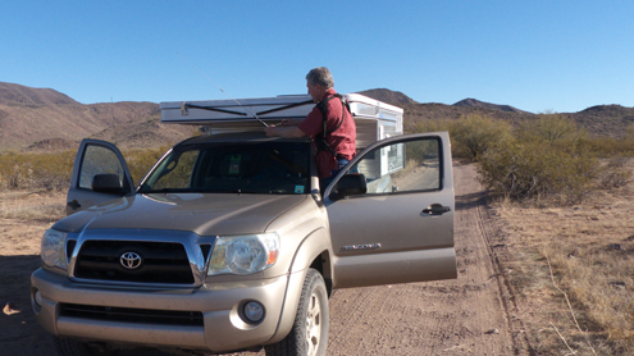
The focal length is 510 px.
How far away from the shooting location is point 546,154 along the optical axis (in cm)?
1241

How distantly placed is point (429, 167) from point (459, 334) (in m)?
1.46

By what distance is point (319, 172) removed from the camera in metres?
4.48

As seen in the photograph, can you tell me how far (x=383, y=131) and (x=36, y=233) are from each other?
21.1 feet

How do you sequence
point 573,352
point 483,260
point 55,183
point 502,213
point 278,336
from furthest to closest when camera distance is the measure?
point 55,183 → point 502,213 → point 483,260 → point 573,352 → point 278,336

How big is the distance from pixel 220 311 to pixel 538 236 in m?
6.86

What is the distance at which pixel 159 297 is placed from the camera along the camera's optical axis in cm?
281

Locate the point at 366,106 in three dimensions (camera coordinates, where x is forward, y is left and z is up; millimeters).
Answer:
(5689, -550, 788)

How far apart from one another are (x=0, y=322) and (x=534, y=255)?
628 cm

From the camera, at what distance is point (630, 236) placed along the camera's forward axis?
7.95m

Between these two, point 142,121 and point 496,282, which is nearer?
point 496,282

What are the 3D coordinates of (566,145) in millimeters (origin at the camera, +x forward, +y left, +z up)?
(16063, -7664, 1011)

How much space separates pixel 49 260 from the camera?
3.23 m

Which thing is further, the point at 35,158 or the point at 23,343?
the point at 35,158

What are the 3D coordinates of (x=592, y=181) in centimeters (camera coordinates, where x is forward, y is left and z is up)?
(1339, -702, -8)

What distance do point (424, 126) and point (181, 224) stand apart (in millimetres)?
35550

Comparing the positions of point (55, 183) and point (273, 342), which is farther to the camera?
point (55, 183)

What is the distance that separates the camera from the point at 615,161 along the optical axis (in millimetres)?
17473

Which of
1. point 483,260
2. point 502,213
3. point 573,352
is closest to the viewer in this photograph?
point 573,352

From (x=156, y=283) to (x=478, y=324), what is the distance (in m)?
2.93

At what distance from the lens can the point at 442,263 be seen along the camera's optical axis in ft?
13.7

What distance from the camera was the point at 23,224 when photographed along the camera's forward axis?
32.7 ft

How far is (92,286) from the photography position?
9.73ft
